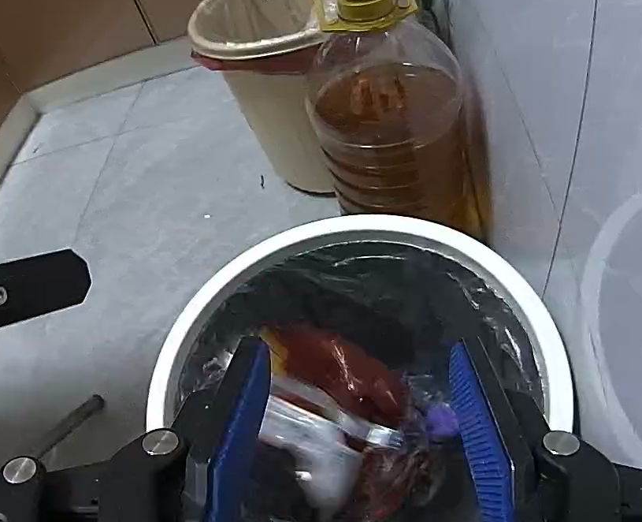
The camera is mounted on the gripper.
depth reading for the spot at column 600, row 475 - 0.06 meters.
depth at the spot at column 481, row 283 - 0.29 meters.
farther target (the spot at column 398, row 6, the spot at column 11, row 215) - The spot at column 11, row 215.
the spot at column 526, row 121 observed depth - 0.28 meters.
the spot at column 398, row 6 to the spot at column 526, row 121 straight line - 0.17 meters.
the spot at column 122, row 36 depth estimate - 0.95 meters.
